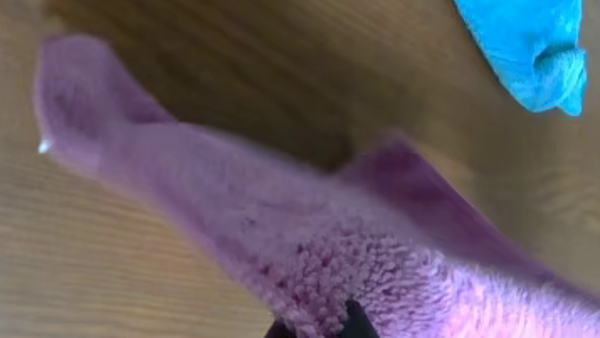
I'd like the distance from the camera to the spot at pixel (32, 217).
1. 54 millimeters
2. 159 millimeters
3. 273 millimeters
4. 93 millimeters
3. 273 millimeters
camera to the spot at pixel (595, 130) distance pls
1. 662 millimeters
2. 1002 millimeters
1. 662 millimeters
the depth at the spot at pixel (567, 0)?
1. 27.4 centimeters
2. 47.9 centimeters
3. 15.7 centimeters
2. 47.9 centimeters
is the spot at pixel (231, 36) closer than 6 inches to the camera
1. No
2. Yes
1. No
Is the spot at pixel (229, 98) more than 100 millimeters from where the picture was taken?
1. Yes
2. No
1. Yes
